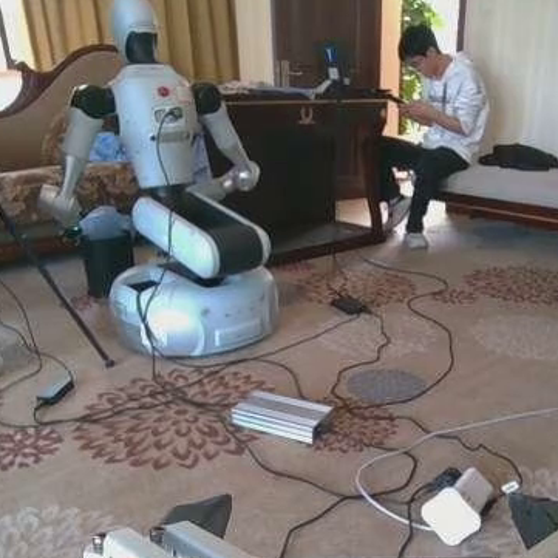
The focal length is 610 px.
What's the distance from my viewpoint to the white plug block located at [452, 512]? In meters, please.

1.223 meters

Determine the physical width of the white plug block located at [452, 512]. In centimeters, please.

9.7 centimeters

